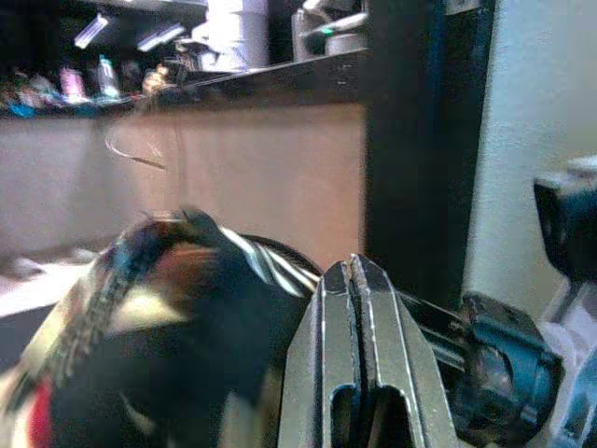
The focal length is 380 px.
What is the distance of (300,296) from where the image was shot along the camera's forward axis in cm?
10.3

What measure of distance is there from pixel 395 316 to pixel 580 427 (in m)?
0.094

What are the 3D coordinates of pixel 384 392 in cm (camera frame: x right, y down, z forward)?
(1.4, 2.9, 6.4)

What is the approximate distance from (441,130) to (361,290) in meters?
0.345

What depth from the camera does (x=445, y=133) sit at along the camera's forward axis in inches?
15.17

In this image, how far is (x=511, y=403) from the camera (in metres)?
0.121

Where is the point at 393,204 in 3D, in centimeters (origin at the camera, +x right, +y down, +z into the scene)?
(10.6, -2.1, 44.3)

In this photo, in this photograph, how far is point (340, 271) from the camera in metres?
0.093

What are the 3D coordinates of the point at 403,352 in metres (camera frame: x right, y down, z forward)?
(0.019, 0.024, 0.070)

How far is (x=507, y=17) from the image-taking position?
1.262 feet

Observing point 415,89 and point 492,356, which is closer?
point 492,356

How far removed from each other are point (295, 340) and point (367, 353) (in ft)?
0.047

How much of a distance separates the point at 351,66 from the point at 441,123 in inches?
7.25

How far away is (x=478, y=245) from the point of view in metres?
0.427

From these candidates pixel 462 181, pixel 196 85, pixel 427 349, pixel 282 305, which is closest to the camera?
pixel 427 349

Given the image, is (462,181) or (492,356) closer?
(492,356)

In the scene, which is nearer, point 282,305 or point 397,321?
point 397,321

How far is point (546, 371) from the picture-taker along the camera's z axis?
0.126 m

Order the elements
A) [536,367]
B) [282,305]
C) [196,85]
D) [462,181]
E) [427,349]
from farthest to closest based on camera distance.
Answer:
[196,85] > [462,181] > [536,367] > [282,305] > [427,349]

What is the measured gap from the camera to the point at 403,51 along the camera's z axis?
0.395 meters

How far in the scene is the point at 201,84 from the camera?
88.0 centimetres

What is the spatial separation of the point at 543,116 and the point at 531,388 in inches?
14.60

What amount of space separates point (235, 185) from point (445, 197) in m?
0.573
